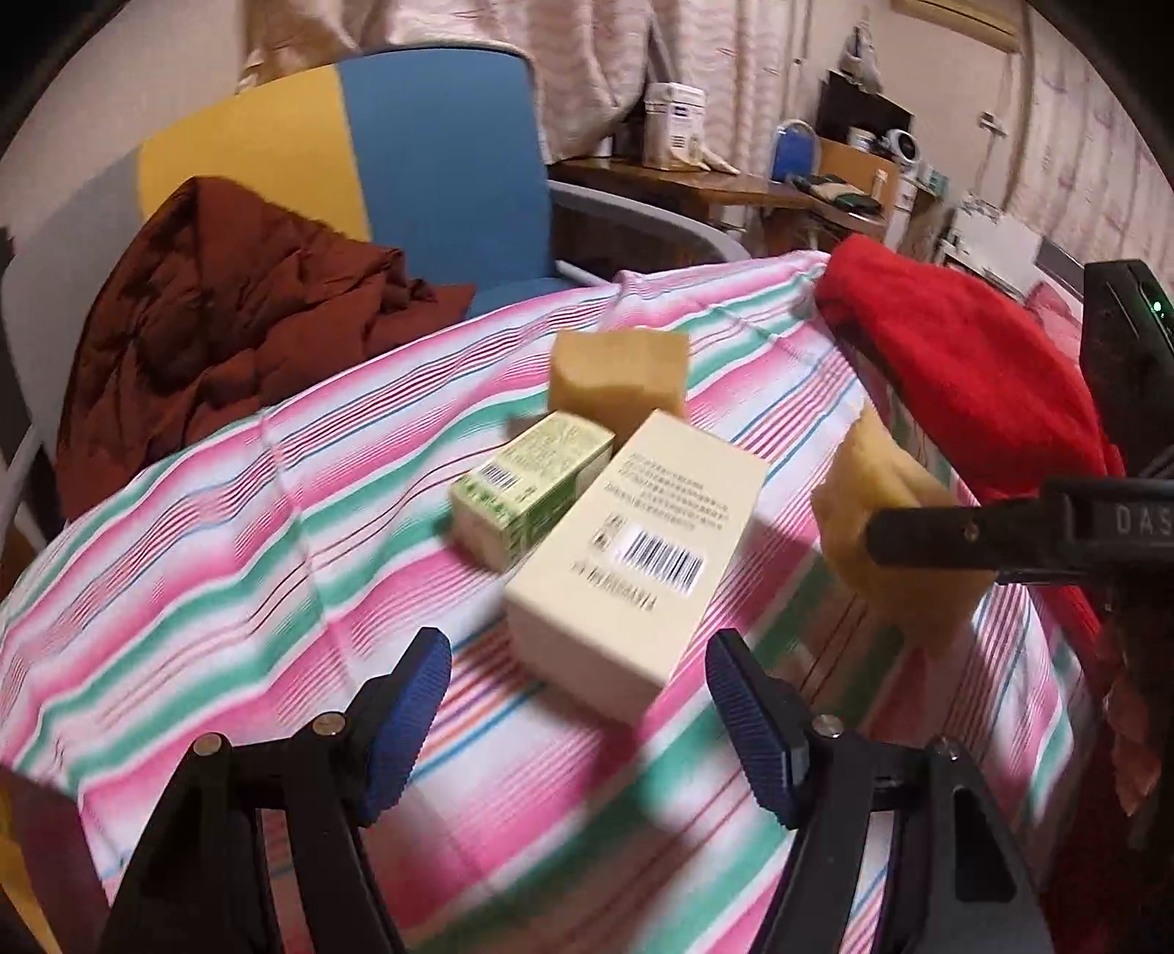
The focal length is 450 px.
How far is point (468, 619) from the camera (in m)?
0.164
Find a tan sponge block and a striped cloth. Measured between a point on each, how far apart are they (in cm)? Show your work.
Tan sponge block: at (609, 379), depth: about 18.4 cm
Striped cloth: at (271, 568), depth: about 17.5 cm
Difference in the image plane: about 17.8 cm
Depth difference = 18.4 - 17.5 = 0.9 cm
Straight-line distance = sqrt(difference in the image plane^2 + depth difference^2) = sqrt(17.8^2 + 0.9^2) = 17.8 cm
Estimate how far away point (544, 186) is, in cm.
72.7
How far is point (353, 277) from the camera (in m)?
0.476
